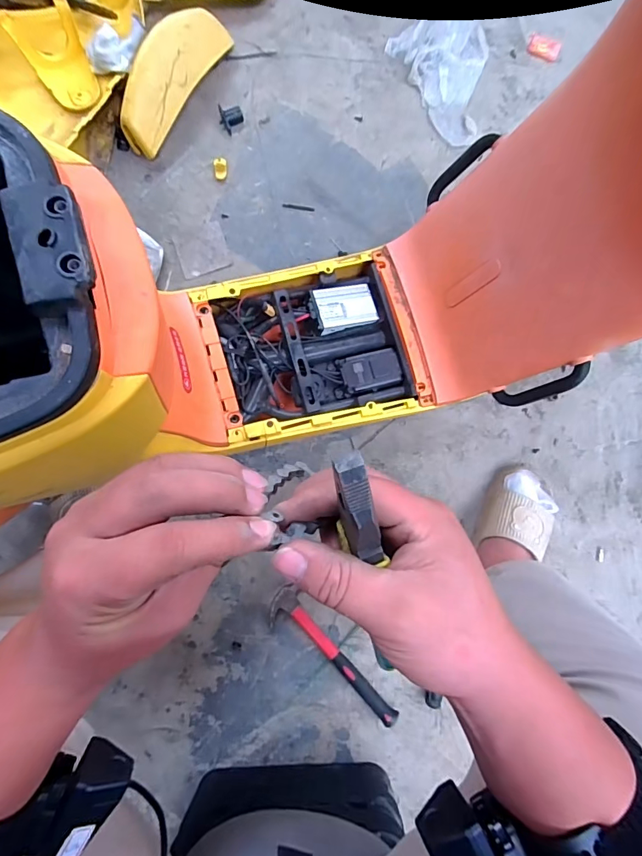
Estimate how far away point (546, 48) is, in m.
0.94
